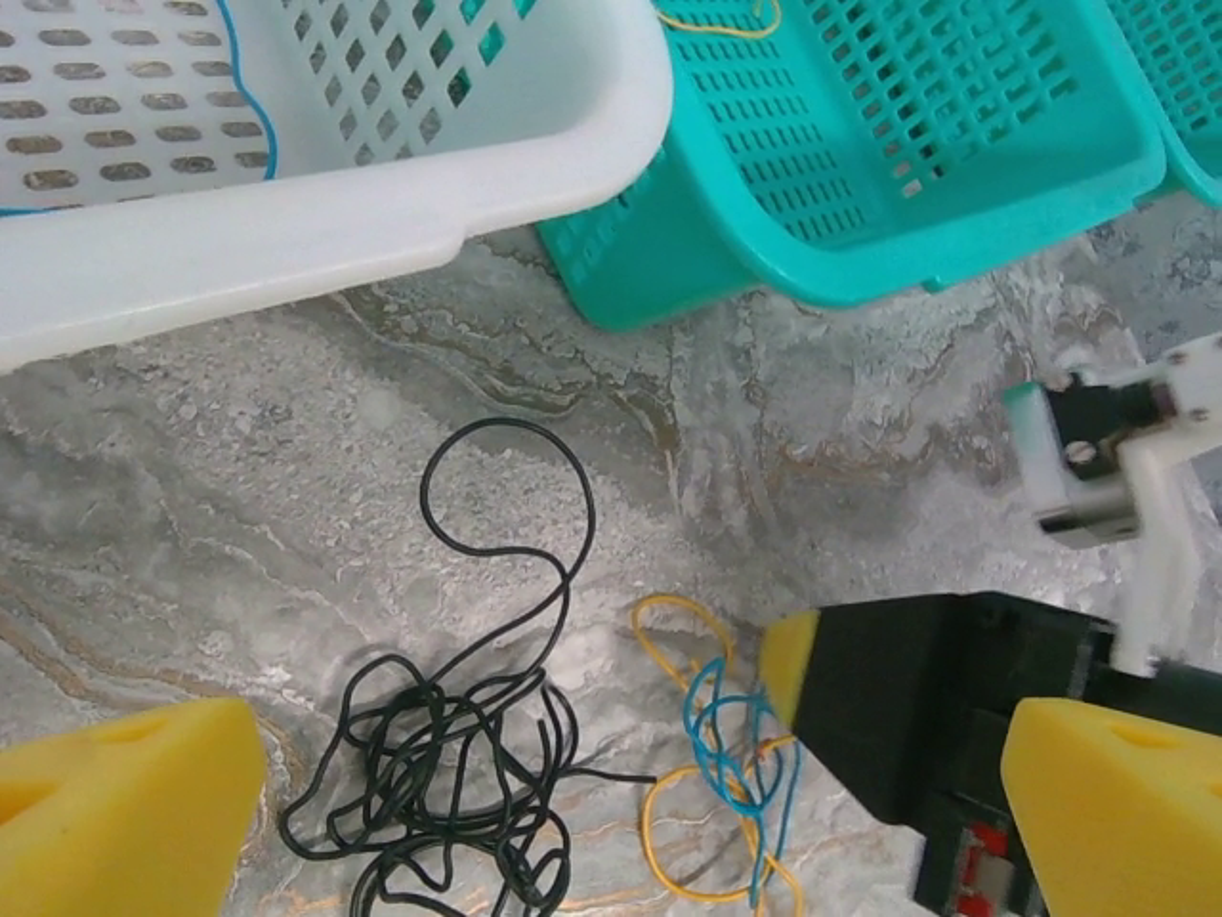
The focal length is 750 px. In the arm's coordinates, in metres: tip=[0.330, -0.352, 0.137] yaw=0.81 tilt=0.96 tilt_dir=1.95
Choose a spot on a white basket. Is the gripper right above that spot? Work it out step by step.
White basket: at (499, 113)
Going straight down, the gripper lands at: (390, 753)
Gap right in the picture ≈ -0.014 m, after correcting for the viewing angle (in raw pixels, the point is right of the landing spot)
Gap up in the picture ≈ 0.129 m
Picture right, in the arm's axes = (cos(yaw), sin(yaw)) = (cos(0.81), sin(0.81)) = (0.689, 0.724)
Picture up, in the arm's axes = (-sin(yaw), cos(yaw)) = (-0.724, 0.689)
Move = gap right × picture right + gap up × picture up = -0.014 × (0.689, 0.724) + 0.129 × (-0.724, 0.689) = (-0.103, 0.079) m
Goal = tip + move = (0.330, -0.352) + (-0.103, 0.079) = (0.227, -0.273) m
Length of the move = √((-0.103)² + 0.079²) = 0.130 m
Lined up (within 0.02 m)? 0.130 ≥ 0.02, so no
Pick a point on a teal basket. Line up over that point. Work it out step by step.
Teal basket: at (871, 151)
Going straight down, the gripper lands at: (390, 753)
Gap right in the picture ≈ 0.190 m
Gap up in the picture ≈ 0.272 m
Picture right, in the arm's axes = (cos(yaw), sin(yaw)) = (cos(0.81), sin(0.81)) = (0.689, 0.724)
Picture up, in the arm's axes = (-sin(yaw), cos(yaw)) = (-0.724, 0.689)
Move = gap right × picture right + gap up × picture up = 0.190 × (0.689, 0.724) + 0.272 × (-0.724, 0.689) = (-0.066, 0.325) m
Goal = tip + move = (0.330, -0.352) + (-0.066, 0.325) = (0.264, -0.027) m
Length of the move = √((-0.066)² + 0.325²) = 0.332 m
Lined up before moving (within 0.02 m)? 0.332 ≥ 0.02, so no
